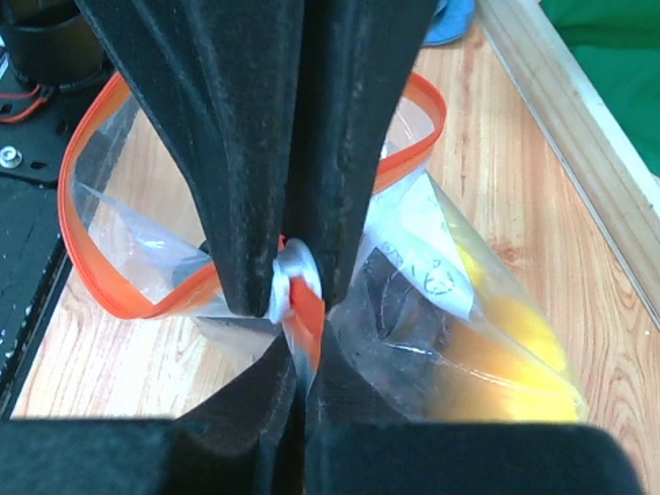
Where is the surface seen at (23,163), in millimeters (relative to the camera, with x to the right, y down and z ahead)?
(-203, -56, 350)

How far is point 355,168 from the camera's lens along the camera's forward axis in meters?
0.084

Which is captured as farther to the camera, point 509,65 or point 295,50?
point 509,65

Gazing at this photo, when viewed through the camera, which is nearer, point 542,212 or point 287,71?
point 287,71

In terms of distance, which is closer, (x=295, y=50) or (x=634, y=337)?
(x=295, y=50)

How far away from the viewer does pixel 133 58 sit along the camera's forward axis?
0.324ft

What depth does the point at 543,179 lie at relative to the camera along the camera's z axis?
41.8cm

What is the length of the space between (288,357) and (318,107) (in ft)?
0.182

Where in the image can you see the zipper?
(106, 263)

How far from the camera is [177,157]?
10.4cm

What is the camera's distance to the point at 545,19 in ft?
1.388

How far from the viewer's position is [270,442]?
0.217 ft

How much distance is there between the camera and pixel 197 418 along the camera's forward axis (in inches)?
3.10

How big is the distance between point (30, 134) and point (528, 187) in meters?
0.364

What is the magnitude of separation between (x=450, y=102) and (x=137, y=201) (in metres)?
0.259

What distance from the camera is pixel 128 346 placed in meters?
0.315

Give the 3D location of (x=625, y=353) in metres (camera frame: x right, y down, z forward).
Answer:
(0.206, 0.074, 0.362)

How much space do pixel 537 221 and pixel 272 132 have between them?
1.195 ft
